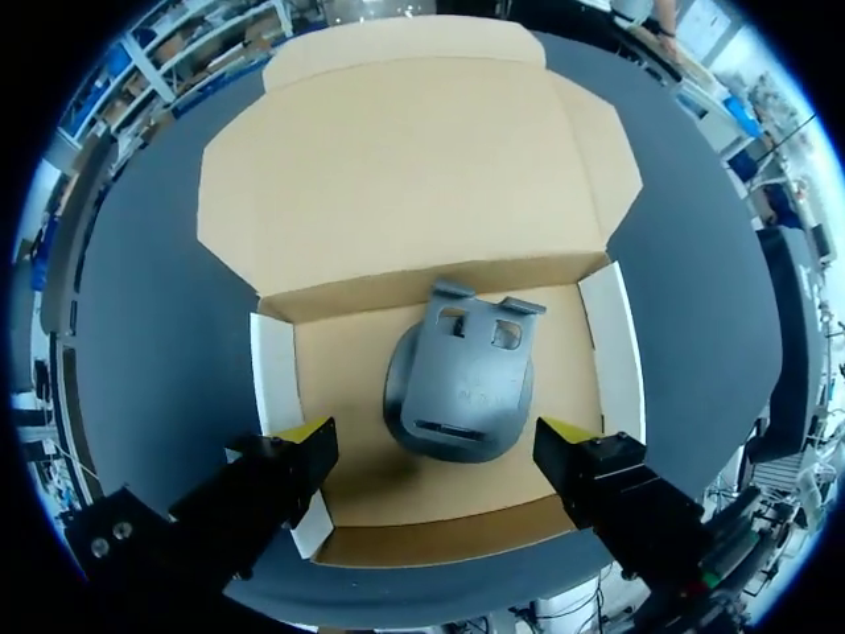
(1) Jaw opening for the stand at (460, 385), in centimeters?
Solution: 8.5 cm
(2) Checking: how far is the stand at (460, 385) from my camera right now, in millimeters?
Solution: 142 mm
